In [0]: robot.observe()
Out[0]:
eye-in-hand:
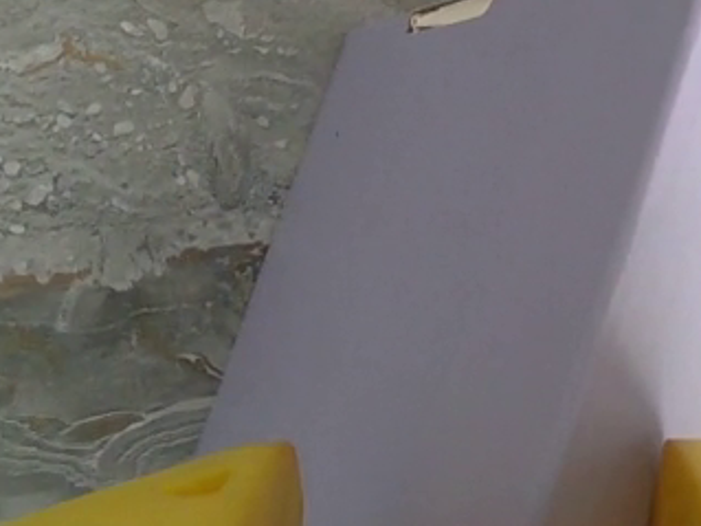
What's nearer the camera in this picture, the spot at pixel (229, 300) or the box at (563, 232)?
The box at (563, 232).
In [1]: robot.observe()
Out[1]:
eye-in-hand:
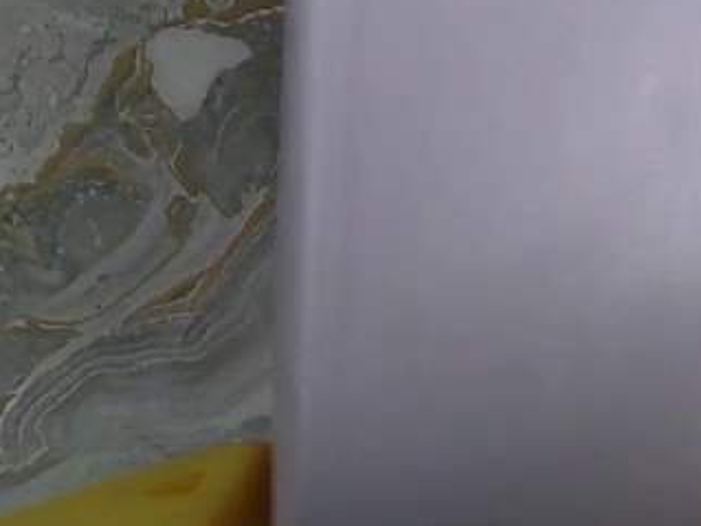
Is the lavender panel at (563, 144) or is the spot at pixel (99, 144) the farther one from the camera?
The spot at pixel (99, 144).
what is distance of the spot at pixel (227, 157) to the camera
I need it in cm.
19.6 cm.
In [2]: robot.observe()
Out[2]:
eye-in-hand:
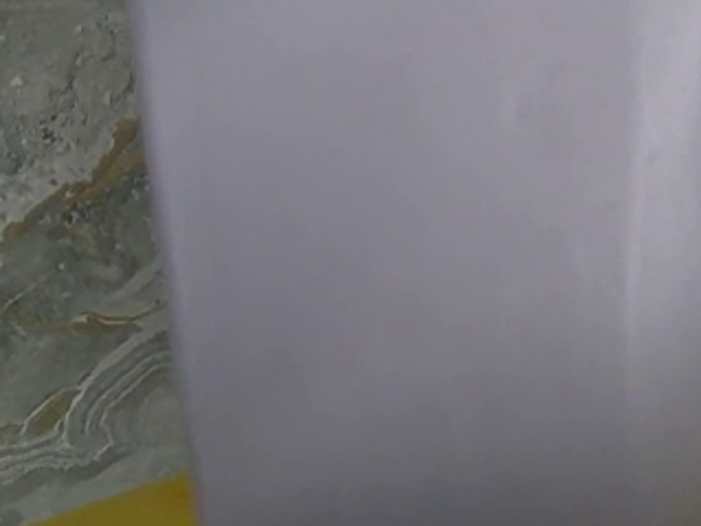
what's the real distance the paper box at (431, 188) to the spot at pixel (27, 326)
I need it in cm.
17.4 cm.
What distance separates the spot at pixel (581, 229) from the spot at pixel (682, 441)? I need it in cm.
1.7 cm.
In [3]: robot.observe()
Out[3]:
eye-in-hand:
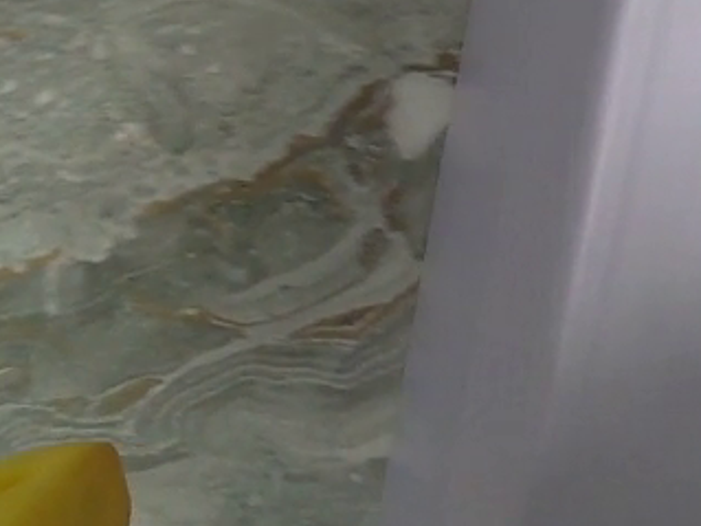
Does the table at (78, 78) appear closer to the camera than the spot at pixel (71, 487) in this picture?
Nope.
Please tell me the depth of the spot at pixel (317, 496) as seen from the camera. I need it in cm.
21.7 cm.
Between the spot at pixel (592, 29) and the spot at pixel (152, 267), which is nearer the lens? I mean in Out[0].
The spot at pixel (592, 29).
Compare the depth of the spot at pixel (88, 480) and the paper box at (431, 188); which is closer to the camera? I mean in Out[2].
The paper box at (431, 188).
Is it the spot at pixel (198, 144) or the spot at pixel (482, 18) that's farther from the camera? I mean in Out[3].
The spot at pixel (198, 144).
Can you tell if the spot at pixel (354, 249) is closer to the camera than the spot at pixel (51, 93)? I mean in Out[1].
Yep.
